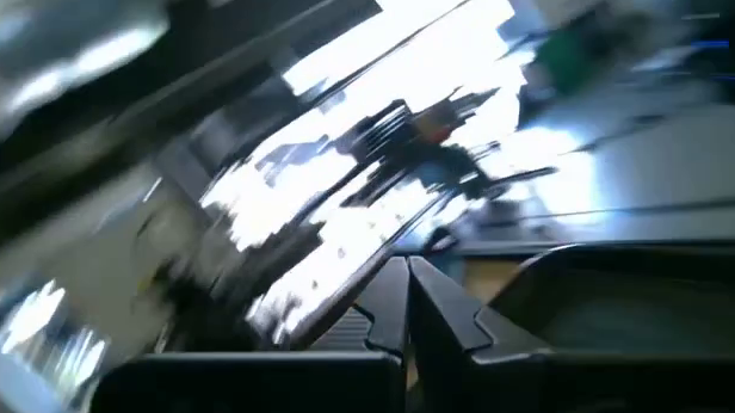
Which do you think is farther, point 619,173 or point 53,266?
point 53,266

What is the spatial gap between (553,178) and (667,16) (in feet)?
3.786

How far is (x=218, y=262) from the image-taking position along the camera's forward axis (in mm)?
2928

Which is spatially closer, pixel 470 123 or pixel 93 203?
pixel 93 203

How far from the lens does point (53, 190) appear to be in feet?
8.661

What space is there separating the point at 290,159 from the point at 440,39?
1660 millimetres

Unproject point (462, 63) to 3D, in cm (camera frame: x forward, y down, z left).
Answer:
(338.7, -125.2, -83.3)

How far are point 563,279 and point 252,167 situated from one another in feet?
9.295

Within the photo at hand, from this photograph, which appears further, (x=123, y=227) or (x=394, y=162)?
(x=394, y=162)

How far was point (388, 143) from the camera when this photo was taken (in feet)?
10.705

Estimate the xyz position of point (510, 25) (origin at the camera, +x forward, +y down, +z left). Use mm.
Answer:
(3451, -1625, -1281)

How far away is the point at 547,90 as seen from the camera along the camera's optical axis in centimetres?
355.7

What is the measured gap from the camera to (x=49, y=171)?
2.630 metres

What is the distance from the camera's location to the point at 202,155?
9.533ft

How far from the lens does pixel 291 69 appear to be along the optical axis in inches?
120.73

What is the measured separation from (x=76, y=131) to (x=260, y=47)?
1.419m

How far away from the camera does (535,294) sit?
43.9 centimetres

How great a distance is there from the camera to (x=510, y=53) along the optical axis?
3467mm

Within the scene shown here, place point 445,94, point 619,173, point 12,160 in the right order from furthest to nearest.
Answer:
point 445,94, point 12,160, point 619,173

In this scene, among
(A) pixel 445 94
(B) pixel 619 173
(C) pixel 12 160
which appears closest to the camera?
(B) pixel 619 173

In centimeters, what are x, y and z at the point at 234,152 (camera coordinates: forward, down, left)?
(296.5, -41.5, 101.6)

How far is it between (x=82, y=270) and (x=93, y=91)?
4.105 feet

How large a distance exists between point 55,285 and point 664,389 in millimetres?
3466
